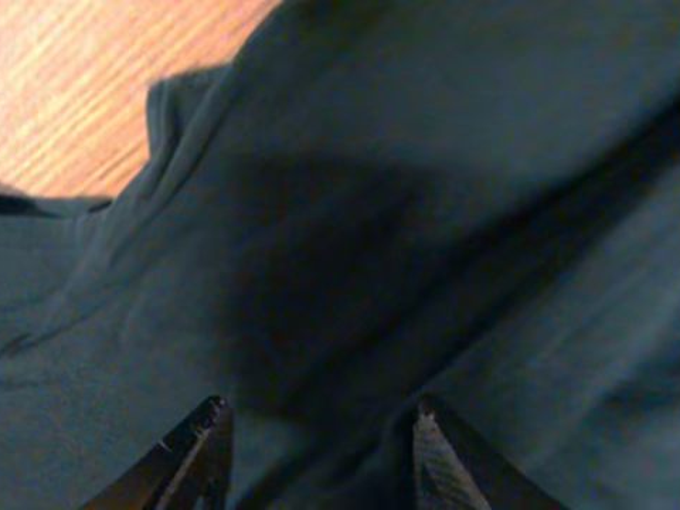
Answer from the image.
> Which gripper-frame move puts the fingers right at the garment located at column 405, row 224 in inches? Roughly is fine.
1 in to the right / 1 in up / 2 in forward
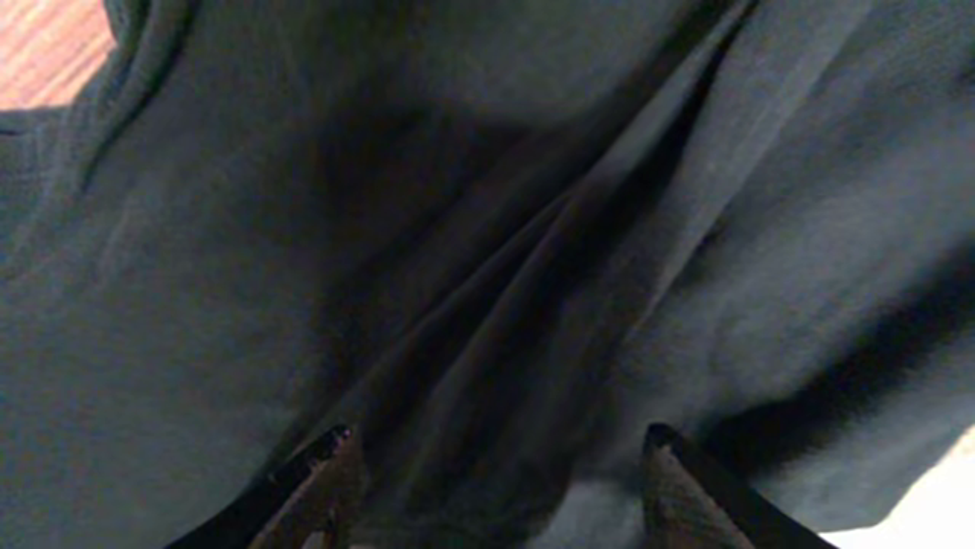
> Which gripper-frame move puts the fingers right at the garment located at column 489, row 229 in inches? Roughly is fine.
0 in to the right / 1 in up / 2 in forward
